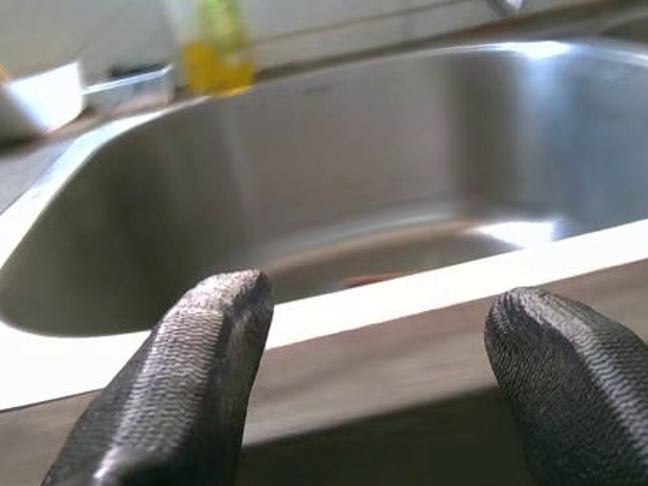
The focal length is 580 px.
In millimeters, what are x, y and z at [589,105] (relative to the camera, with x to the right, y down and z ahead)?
(224, -116, 476)

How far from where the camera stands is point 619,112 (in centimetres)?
44.1

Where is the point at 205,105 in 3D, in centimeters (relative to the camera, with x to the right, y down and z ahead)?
(-11.8, -13.7, 57.3)

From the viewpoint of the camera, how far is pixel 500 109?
56.5 cm

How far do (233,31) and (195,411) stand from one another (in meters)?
0.555

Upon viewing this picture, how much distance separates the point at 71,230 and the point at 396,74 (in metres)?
0.365

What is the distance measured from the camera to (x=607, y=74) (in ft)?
1.472

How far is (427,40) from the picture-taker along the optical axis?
0.632m

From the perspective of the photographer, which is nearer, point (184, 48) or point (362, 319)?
point (362, 319)

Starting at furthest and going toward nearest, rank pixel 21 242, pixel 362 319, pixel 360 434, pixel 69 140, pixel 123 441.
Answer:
pixel 69 140 > pixel 21 242 > pixel 362 319 > pixel 360 434 > pixel 123 441

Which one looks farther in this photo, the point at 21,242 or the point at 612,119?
the point at 612,119

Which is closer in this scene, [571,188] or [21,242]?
[21,242]

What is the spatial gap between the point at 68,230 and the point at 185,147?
20.5 centimetres

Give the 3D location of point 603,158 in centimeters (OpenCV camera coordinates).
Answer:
(23.3, -7.0, 46.9)

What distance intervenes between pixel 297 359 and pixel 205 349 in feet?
0.305

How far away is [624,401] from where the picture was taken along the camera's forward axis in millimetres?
63

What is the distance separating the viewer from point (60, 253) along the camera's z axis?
0.357 metres

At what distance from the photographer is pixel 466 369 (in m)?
0.143

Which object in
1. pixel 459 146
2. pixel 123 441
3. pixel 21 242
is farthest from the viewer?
pixel 459 146

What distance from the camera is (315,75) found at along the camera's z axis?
599 millimetres

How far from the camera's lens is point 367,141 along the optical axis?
0.626m

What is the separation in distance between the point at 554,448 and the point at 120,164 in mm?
475
